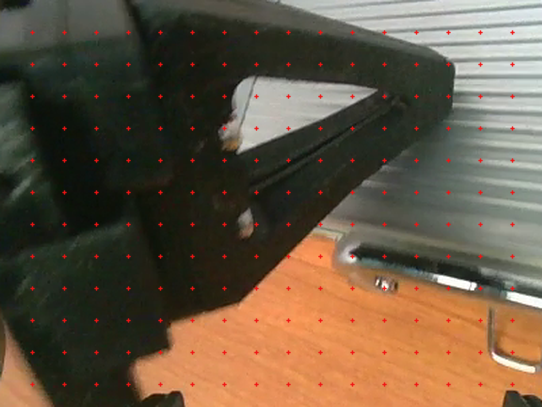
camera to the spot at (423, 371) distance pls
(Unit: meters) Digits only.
0.18

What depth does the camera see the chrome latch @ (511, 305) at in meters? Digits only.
0.12

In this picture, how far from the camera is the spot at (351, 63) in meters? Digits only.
0.11

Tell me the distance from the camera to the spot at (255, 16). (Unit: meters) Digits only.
0.10

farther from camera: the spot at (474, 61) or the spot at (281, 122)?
spot at (281, 122)

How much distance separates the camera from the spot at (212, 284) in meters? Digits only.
0.11

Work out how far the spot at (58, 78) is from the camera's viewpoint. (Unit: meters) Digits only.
0.07

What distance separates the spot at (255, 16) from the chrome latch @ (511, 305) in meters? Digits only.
0.09

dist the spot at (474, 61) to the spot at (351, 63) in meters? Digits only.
0.05

